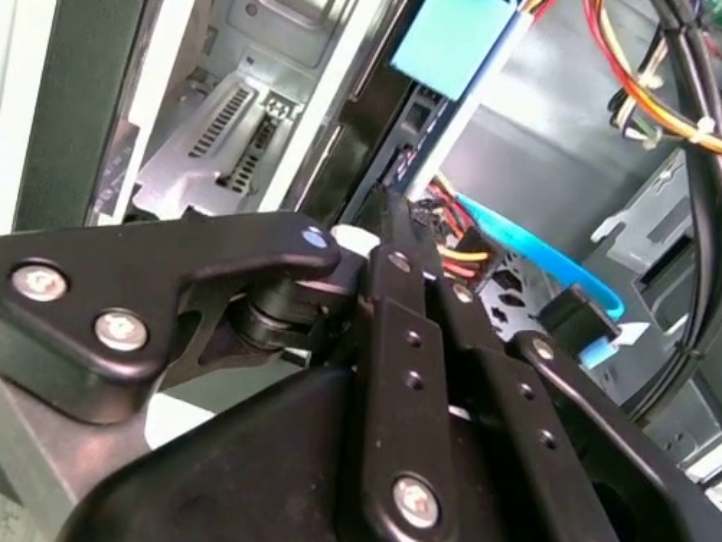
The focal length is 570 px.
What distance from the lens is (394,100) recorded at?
6.14 inches

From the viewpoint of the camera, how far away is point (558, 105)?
30.9cm

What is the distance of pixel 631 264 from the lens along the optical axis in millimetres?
291

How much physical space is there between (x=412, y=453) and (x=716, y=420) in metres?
0.20

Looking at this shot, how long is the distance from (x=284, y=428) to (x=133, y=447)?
0.061 ft

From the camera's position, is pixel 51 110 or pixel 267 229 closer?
pixel 267 229

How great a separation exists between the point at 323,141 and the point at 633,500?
11.6 centimetres

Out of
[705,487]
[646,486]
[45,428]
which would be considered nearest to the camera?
[45,428]

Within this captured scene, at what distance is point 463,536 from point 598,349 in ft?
0.27

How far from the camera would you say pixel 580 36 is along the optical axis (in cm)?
29.1

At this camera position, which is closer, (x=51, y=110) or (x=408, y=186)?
(x=51, y=110)

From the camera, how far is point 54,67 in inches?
5.28

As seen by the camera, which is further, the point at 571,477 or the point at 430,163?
the point at 430,163

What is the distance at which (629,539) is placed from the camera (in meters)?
0.10

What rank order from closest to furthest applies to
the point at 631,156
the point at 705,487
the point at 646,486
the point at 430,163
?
the point at 646,486, the point at 430,163, the point at 705,487, the point at 631,156

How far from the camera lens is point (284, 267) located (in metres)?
0.10

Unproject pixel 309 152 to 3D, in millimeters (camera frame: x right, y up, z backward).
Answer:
(-15, 35, -166)

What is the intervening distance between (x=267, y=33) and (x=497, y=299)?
0.18m

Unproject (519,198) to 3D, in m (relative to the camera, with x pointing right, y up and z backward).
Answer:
(0.094, 0.043, -0.339)

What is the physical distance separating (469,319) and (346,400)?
0.137 feet

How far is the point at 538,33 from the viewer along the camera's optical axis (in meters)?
0.29

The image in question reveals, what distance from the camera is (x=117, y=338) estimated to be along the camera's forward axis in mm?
69

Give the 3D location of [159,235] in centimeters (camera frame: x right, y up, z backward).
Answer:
(-3.2, 0.6, -9.1)
